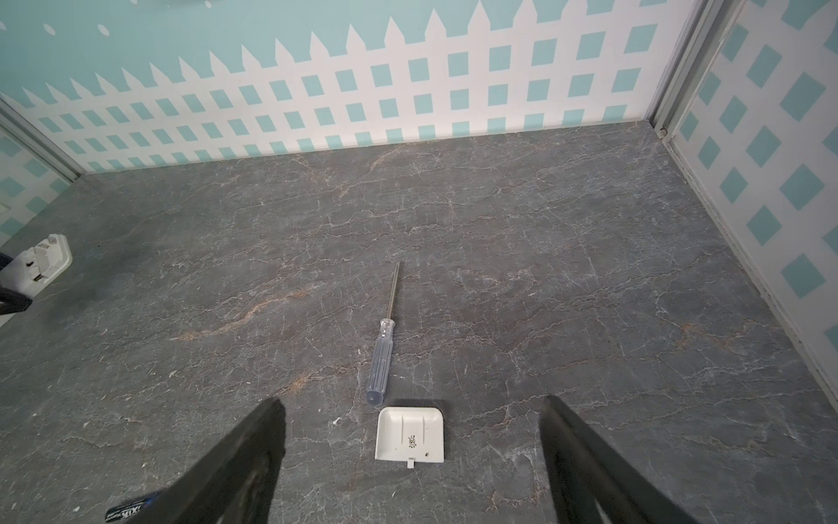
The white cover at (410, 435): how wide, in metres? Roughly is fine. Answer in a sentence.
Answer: It's about 0.06 metres across.
